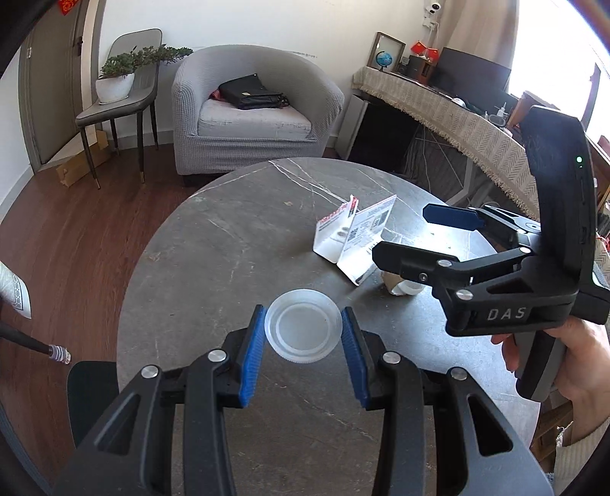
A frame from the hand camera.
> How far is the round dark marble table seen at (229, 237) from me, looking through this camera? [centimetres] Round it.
19
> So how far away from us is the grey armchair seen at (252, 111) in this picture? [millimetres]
875
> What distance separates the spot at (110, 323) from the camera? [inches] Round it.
21
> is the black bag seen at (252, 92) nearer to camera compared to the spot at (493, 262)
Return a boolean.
False
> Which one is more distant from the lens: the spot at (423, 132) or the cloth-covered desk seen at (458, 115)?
spot at (423, 132)
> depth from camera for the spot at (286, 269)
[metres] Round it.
0.18
